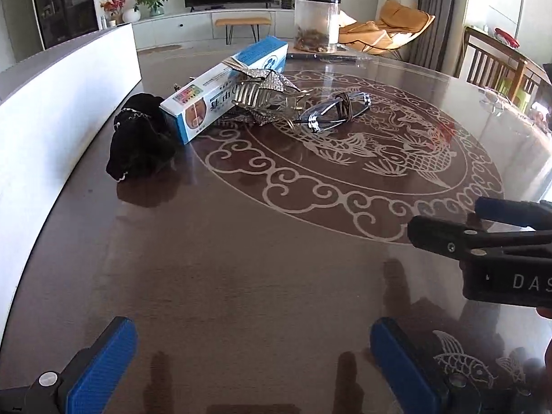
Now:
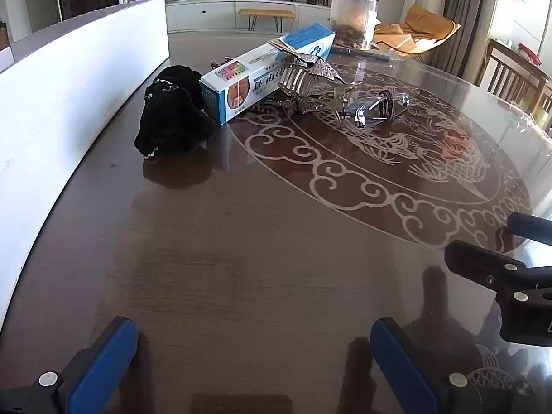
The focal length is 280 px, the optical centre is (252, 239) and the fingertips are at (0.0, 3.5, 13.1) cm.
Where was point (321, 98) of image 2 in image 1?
[275, 110]
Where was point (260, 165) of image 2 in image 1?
[218, 179]
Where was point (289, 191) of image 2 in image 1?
[243, 201]
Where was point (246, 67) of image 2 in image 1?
[201, 89]
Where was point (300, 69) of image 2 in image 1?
[253, 84]
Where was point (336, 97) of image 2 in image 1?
[288, 107]
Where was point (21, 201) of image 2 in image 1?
[12, 228]
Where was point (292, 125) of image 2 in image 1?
[250, 137]
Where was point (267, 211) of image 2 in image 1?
[223, 221]
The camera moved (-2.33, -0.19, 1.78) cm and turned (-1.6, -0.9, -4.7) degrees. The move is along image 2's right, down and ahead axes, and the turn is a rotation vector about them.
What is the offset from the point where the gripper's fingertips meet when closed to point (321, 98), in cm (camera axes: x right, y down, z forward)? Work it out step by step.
Match in image 1: (275, 110)
Lens distortion: too large to triangulate
Depth ≈ 20.4 cm
Right of the camera ≈ 5.7 cm
Down from the camera ≈ -11.5 cm
From the fingertips = (right, down, depth) - fingertips = (5.7, -11.5, 20.4) - (0.0, 3.5, 13.1) = (5.7, -15.0, 7.3) cm
Between the fingers? no
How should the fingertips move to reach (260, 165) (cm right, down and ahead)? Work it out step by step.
Match in image 1: (218, 179)
Lens distortion: small
With the camera's turn undone = (218, 179) rotated by (1.6, 0.9, 4.7) degrees = (228, 168)
Disparity in x = 228 - 260 = -32 px
Pixels from centre = 228 - 252 = -24 px
Depth = (focal length × move right - pixels from centre × move ahead) / disparity = (280 × (-2.33) - (-24) × 1.78) / (-32) = (-652.4 - (-42.72)) / (-32) = -609.68 / (-32) = 19.1 cm
Right of the camera ≈ 0.6 cm
Down from the camera ≈ -5.2 cm
From the fingertips = (right, down, depth) - fingertips = (0.6, -5.2, 19.1) - (0.0, 3.5, 13.1) = (0.6, -8.7, 6.0) cm
Between the fingers? no
